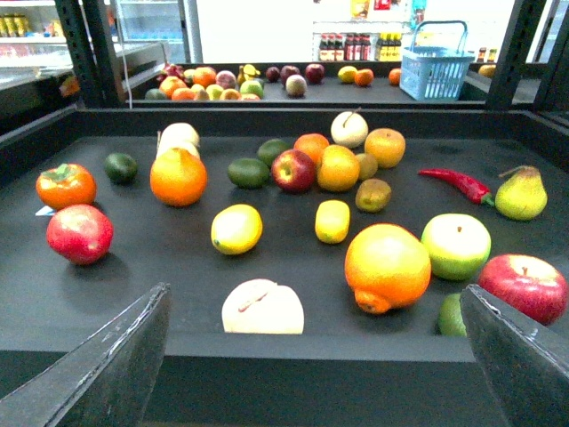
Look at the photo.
Before grasping, the arm should get the big orange-yellow fruit at (388, 264) into the image centre. Should the camera yaw left or right?
A: right
B: left
A

If this photo were mirrored horizontally, which would appear on the right, the big orange-yellow fruit at (388, 264) or the lemon?
A: the lemon
B: the big orange-yellow fruit
A

